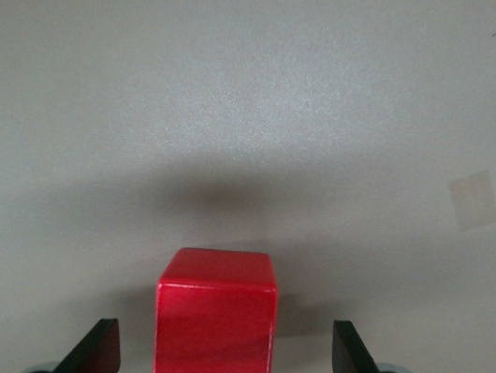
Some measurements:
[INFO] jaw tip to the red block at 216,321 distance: 0.017 m
